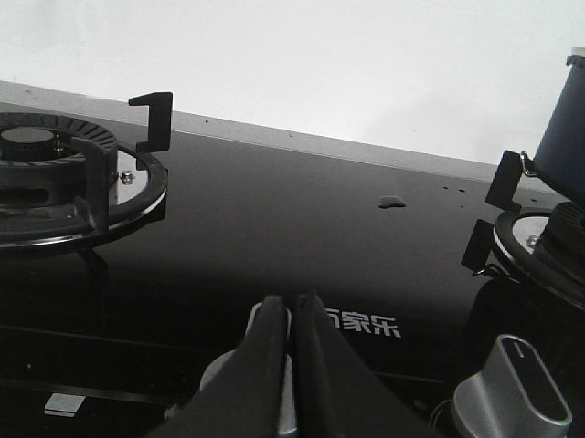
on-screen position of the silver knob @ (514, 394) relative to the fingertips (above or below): below
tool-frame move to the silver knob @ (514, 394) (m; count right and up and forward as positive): [0.08, -0.05, 0.03]
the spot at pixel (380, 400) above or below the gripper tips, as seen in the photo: below
